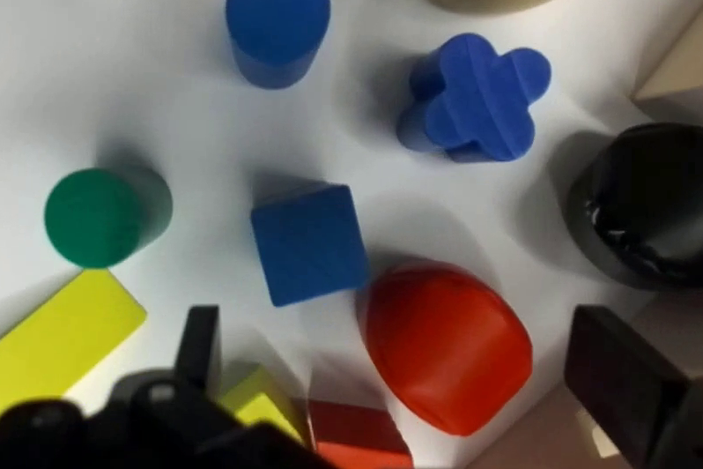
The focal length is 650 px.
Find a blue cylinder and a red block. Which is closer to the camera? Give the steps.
Blue cylinder: pixel (278, 3), depth ≈ 17.7 cm
Red block: pixel (357, 440), depth ≈ 22.4 cm
Comparison: 17.7 < 22.4
Answer: blue cylinder
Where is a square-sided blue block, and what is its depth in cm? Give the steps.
Position in the image: (306, 226)
Edge pixels: (260, 257), (359, 233)
Size in the image = √((359 − 260)² + (257 − 233)²) = 102 px
True size ≈ 3.0 cm
Distance = focal length × true size / size in the image = 650 × 3.0 / 102 = 19.1 cm
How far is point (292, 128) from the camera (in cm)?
24.2
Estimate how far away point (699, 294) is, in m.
0.24
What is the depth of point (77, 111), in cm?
23.9
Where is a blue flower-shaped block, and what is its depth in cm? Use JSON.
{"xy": [474, 87], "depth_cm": 20.2}
